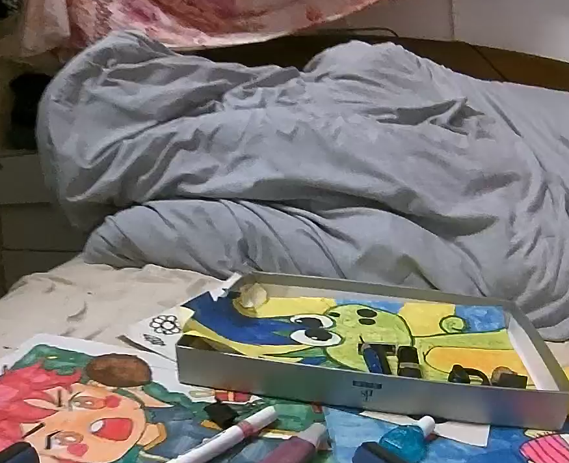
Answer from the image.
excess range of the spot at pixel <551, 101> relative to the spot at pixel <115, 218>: 13.2 centimeters.
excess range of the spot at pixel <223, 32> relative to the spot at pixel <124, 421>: 91.7 centimeters.
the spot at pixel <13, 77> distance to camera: 118.3 centimeters.
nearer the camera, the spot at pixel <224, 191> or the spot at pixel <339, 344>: The spot at pixel <339, 344>.
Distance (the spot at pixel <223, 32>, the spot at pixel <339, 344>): 102.0 centimeters.
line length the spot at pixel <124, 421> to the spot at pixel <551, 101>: 101.8 centimeters.
